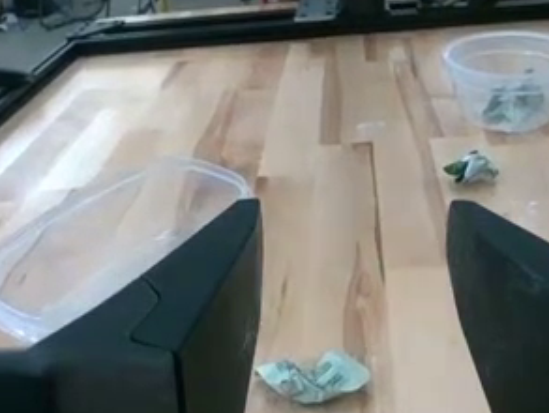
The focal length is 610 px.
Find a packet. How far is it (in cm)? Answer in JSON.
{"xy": [313, 376], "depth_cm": 27.6}
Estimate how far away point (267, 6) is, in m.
0.713
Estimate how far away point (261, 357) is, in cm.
28.9
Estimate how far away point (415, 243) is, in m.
0.340
